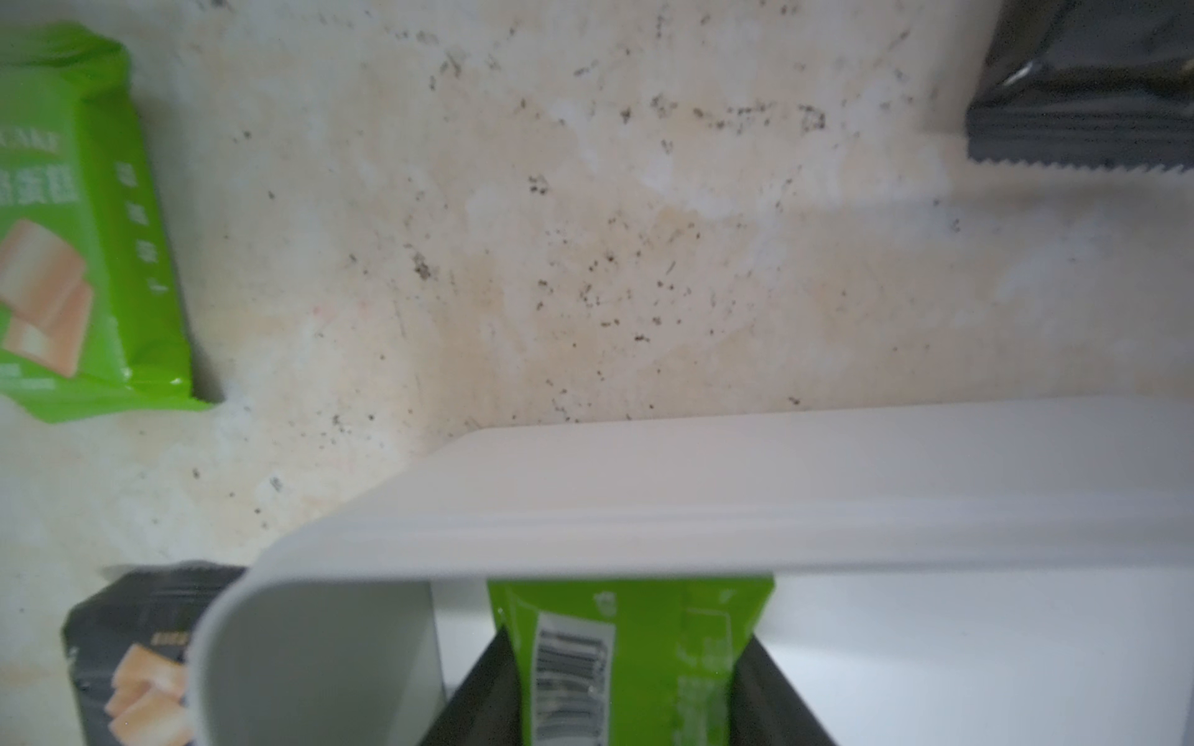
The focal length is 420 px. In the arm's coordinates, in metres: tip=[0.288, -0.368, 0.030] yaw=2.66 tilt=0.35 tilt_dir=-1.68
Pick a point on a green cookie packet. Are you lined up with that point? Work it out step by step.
Green cookie packet: at (646, 613)
Going straight down, the gripper lands at: (604, 619)
Gap right in the image ≈ 0.011 m
Gap up in the image ≈ 0.018 m
Image right, in the arm's axes = (cos(yaw), sin(yaw)) = (cos(2.66), sin(2.66)) = (-0.886, 0.463)
Image up, in the arm's axes = (-sin(yaw), cos(yaw)) = (-0.463, -0.886)
Move = gap right × image right + gap up × image up = 0.011 × (-0.886, 0.463) + 0.018 × (-0.463, -0.886) = (-0.018, -0.011) m
Target = tip + move = (0.288, -0.368) + (-0.018, -0.011) = (0.270, -0.379) m
Distance to move = √((-0.018)² + (-0.011)²) = 0.021 m
Lined up (within 0.02 m)? 0.021 ≥ 0.02, so no
